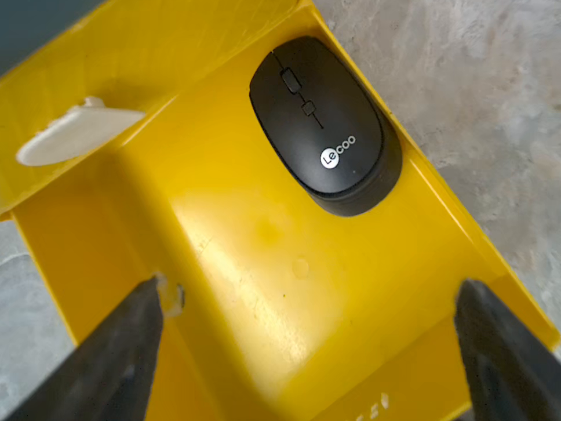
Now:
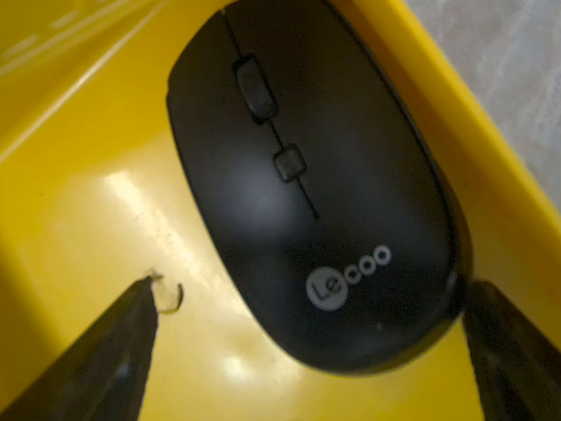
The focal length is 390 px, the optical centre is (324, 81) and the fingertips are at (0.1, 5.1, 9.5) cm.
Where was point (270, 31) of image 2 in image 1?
[295, 56]
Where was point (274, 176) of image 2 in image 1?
[303, 114]
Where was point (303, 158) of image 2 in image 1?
[314, 105]
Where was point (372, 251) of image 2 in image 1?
[347, 138]
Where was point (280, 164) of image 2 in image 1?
[305, 109]
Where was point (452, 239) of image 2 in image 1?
[381, 129]
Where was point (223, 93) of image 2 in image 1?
[277, 85]
